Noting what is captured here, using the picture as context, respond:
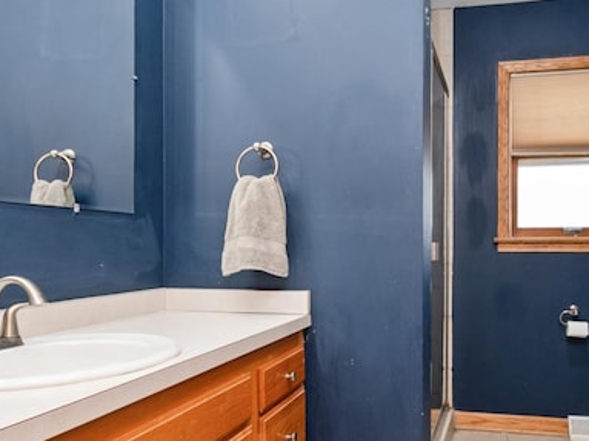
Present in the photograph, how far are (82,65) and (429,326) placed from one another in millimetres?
1395

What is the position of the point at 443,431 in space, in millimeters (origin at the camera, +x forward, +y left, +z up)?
(2969, -760, -1070)

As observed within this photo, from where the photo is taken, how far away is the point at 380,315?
1.90 m

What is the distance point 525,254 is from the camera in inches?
129

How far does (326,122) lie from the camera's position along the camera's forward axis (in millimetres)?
1960

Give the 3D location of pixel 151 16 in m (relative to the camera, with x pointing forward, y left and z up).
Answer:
(2.08, 0.50, 0.71)

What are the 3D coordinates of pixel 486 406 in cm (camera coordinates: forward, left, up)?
(332, -110, -106)

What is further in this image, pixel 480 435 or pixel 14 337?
pixel 480 435

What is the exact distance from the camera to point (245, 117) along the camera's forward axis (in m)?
2.05

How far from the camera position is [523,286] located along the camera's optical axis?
3268 millimetres

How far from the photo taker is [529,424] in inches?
127

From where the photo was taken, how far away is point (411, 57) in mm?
1876

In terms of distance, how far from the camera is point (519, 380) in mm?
3268

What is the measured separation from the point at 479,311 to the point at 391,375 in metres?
1.63

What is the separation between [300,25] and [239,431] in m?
1.31

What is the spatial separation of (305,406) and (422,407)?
38 cm

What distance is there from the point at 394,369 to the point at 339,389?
0.20 m

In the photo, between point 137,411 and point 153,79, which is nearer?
point 137,411

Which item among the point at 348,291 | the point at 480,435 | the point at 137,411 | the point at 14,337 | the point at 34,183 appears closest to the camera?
the point at 137,411

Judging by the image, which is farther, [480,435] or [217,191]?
[480,435]

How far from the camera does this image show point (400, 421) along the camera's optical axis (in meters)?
1.88

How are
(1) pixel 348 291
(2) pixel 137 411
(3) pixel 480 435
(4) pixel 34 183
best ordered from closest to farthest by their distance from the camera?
(2) pixel 137 411, (4) pixel 34 183, (1) pixel 348 291, (3) pixel 480 435

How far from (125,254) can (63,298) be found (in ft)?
1.00
